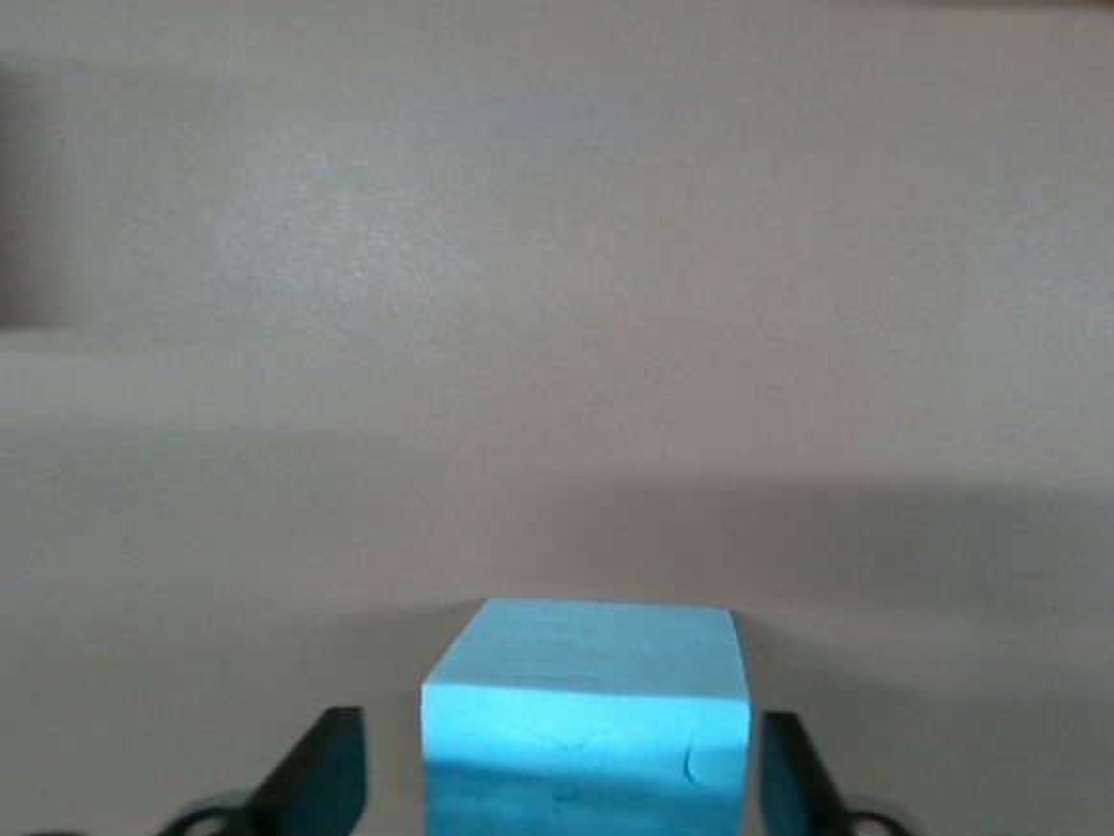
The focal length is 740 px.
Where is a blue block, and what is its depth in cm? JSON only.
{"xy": [585, 727], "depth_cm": 13.5}
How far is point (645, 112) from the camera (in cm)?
18.0
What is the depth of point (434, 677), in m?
0.140
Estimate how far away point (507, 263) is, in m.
0.186
